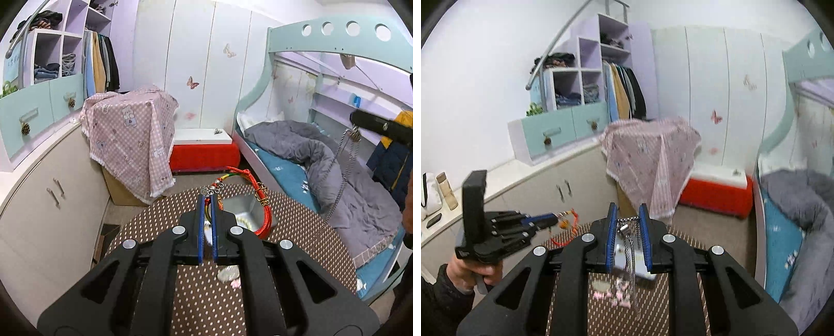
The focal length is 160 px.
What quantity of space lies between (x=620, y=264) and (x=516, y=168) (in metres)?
0.918

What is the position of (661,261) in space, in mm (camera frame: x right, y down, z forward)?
(16, 43, 64)

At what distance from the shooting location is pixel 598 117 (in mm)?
1210

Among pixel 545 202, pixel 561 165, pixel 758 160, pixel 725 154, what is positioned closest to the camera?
pixel 545 202

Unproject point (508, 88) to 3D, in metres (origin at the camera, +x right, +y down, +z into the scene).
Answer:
(-0.904, -0.617, 0.849)

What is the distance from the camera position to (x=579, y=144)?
1.118 meters

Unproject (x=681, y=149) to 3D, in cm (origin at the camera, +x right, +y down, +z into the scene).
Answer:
(44.2, -15.3, 123.7)

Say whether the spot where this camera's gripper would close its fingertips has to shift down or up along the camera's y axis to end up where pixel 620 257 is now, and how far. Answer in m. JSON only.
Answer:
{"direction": "down", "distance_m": 0.152}

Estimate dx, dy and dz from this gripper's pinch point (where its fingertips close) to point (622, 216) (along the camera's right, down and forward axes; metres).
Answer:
(-0.037, 0.416, 1.357)

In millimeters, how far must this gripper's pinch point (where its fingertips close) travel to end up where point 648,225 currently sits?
40

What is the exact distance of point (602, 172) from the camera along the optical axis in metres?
1.224

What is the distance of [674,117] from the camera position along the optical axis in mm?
1541

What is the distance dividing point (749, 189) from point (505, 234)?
1.535 metres

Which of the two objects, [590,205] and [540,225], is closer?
[540,225]

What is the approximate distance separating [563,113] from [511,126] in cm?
40.0

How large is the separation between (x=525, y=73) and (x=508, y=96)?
0.235m

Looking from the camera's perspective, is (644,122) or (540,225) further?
(644,122)

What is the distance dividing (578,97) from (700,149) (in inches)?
49.36

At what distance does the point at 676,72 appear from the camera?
4.329 ft

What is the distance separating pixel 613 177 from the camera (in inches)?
50.32

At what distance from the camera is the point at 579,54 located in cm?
91.5

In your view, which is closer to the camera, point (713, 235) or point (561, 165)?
point (561, 165)

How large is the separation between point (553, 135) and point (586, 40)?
0.826 meters

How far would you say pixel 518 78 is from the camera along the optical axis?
2.927 feet

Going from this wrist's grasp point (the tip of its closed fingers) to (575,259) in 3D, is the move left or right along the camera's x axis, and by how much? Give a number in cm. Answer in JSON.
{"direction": "left", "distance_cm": 2.4}

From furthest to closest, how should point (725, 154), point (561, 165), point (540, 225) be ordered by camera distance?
1. point (725, 154)
2. point (561, 165)
3. point (540, 225)

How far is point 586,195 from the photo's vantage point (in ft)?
3.711
